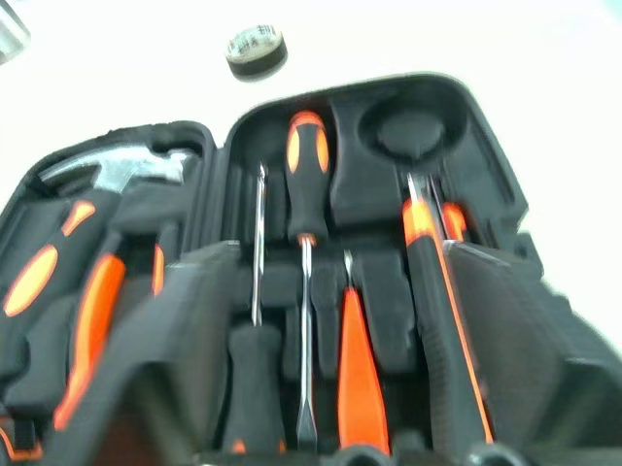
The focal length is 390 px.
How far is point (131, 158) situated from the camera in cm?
24.5

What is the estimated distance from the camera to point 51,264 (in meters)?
0.20

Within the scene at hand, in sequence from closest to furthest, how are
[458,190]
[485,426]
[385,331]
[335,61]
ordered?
[485,426] < [385,331] < [458,190] < [335,61]

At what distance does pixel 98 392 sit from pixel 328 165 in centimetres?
16.7

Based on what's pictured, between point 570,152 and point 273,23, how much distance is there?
246mm

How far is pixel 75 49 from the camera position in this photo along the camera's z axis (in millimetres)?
398

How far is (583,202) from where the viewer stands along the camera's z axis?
18.6cm

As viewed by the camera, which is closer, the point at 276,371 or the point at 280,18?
the point at 276,371

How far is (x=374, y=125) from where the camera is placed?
219 millimetres

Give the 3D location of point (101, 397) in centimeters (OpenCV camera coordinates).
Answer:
(-3.4, 2.6, 6.1)

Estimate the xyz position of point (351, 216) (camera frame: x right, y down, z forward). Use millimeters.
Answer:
(19, -9, 188)

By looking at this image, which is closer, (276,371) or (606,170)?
(276,371)

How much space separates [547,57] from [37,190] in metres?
0.34

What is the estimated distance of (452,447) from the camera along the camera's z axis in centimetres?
12.0

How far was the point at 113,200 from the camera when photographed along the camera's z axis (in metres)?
0.23

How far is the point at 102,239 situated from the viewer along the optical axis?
213 mm

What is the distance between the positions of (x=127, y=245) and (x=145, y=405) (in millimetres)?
164

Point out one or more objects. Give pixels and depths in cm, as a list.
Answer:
- small black tape roll [256,50]: 29.7 cm
